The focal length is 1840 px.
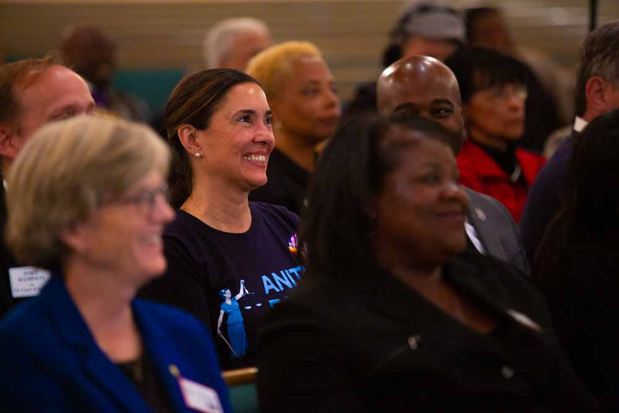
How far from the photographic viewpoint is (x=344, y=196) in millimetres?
3922

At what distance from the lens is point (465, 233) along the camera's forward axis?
5.20 m

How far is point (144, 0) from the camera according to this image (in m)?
17.7

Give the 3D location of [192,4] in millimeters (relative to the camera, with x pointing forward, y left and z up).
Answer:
(17750, 1129, 1958)

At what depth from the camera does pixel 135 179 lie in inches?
133

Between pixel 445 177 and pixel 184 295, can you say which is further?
pixel 184 295

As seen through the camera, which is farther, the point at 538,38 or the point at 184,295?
the point at 538,38

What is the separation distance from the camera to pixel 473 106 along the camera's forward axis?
754 centimetres

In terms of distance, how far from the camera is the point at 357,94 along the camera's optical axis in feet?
30.9

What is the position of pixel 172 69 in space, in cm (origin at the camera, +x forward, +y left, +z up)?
(1627, 122, 121)

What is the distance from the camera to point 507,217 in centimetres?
577

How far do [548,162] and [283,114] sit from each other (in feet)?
6.47

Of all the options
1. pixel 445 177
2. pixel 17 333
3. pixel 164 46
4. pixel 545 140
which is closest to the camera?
pixel 17 333

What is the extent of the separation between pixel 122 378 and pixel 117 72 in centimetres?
1249

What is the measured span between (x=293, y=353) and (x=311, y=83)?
14.9ft

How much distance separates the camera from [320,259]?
3.97 metres

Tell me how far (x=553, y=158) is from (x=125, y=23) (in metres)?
11.5

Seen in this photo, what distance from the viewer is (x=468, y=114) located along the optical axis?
7.57 m

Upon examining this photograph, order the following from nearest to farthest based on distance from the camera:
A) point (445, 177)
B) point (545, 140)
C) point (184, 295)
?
point (445, 177) < point (184, 295) < point (545, 140)

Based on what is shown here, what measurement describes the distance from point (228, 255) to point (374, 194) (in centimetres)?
143

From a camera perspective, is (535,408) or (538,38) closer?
(535,408)

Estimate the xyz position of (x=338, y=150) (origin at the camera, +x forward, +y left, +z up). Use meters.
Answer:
(3.99, -0.06, 0.12)

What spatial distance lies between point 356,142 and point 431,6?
20.6 ft
